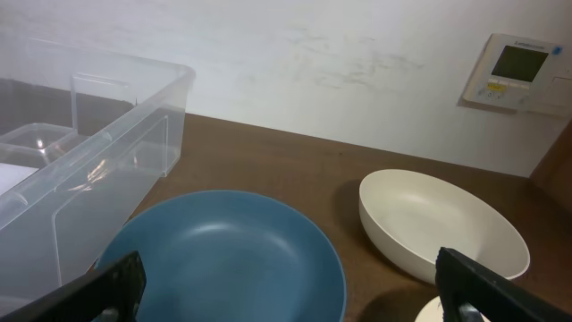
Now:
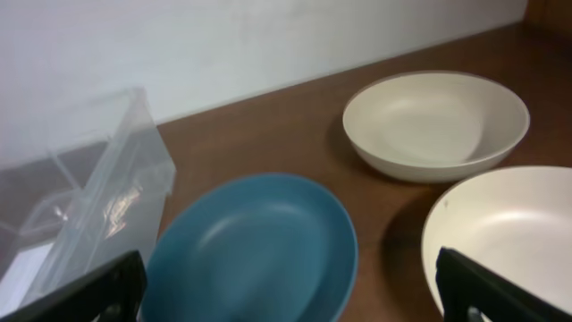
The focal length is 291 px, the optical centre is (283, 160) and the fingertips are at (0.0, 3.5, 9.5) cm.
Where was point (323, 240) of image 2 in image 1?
[305, 289]
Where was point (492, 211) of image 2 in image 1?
out of view
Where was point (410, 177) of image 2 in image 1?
[407, 265]
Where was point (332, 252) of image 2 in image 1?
[310, 305]
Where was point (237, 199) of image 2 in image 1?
[233, 210]
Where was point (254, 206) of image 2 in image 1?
[246, 224]
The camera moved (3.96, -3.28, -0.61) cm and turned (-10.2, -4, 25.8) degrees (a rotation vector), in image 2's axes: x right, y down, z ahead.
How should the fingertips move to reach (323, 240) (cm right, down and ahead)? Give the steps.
In image 1: (305, 289)
Lens distortion: small
Without the rotation = (305, 289) rotated by (10.2, 4, -25.8) degrees = (364, 208)
Parallax in x = 364 − 323 = 41 px
Pixels from centre = 364 − 283 = 81 px
Depth = (focal length × move right − pixels from centre × move ahead) / parallax = (291 × 3.96 − 81 × (-0.61)) / 41 = (1152.36 − (-49.41)) / 41 = 1201.77 / 41 = 29.3 cm
Right of the camera = (x − centre x) × depth / focal length = (323 − 283) × 29.3 / 291 = 4.0 cm
Down from the camera = (y − centre y) × depth / focal length = (240 − 160) × 29.3 / 291 = 8.1 cm
Offset = (right, down, depth) − fingertips = (4.0, 8.1, 29.3) − (0.0, 3.5, 9.5) = (4.0, 4.6, 19.8) cm
Would closing now pinch that exact spot? no
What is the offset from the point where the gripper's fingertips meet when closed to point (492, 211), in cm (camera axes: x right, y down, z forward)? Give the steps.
In image 1: out of view, so can't triangulate
Estimated depth ≈ 27.3 cm
Right of the camera ≈ 19.9 cm
Down from the camera ≈ 4.9 cm
Offset = (right, down, depth) − fingertips = (19.9, 4.9, 27.3) − (0.0, 3.5, 9.5) = (19.9, 1.4, 17.8) cm
Would closing now pinch that exact spot? no
